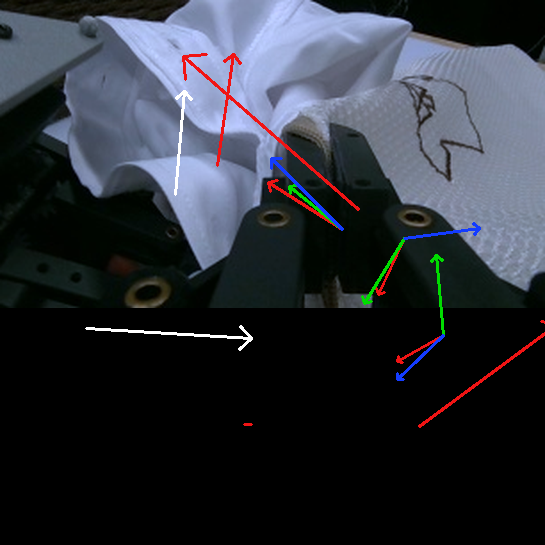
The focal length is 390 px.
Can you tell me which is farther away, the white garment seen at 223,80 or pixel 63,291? The white garment seen at 223,80
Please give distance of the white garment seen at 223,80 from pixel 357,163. 0.087 m
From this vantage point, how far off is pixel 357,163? 0.088 m
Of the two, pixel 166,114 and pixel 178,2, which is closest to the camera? Pixel 166,114
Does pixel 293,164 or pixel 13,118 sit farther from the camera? Pixel 13,118
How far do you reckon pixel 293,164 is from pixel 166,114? 0.085 m
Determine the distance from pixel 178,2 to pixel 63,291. 0.323 m
